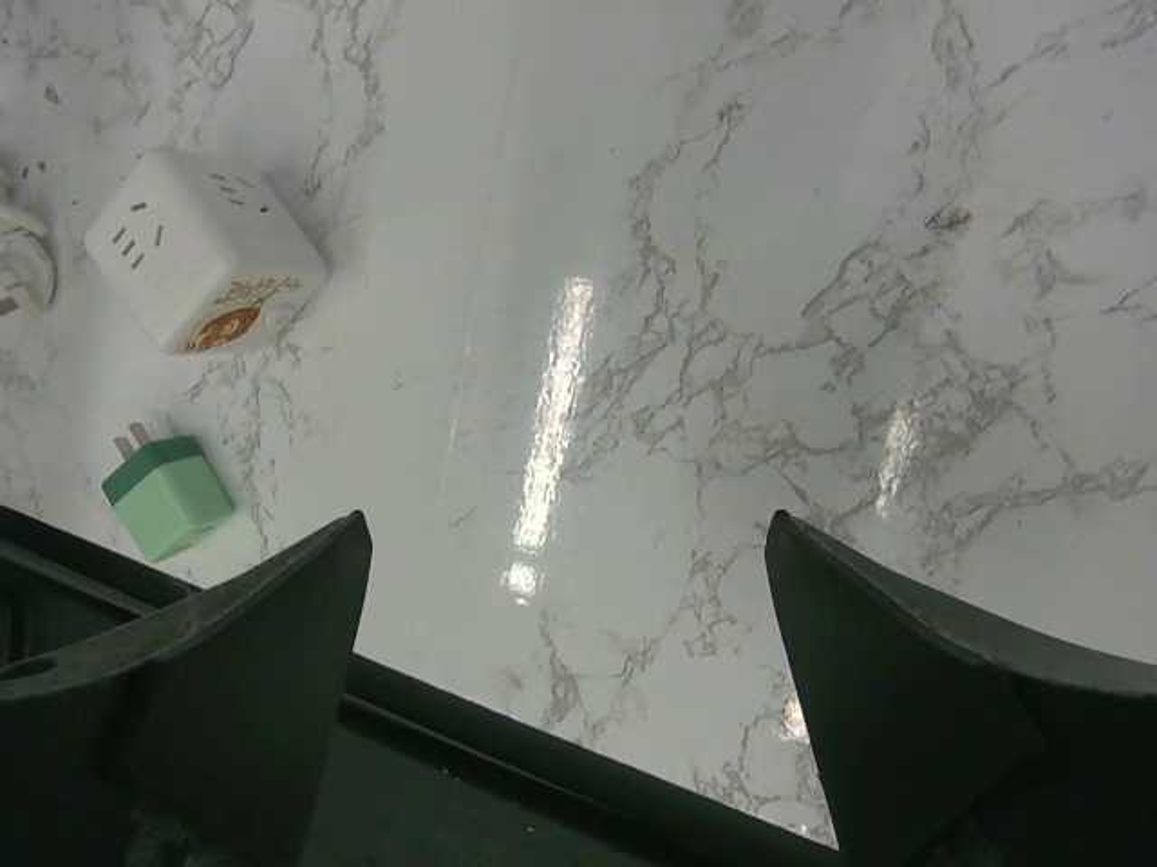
Question: Was the camera aimed too far right to have the white cube @ (194,239) centred?
(a) no (b) yes
Answer: (b) yes

Question: To retreat from the plug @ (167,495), should a gripper at the image's centre head left or right in the picture?
(a) right (b) left
Answer: (a) right

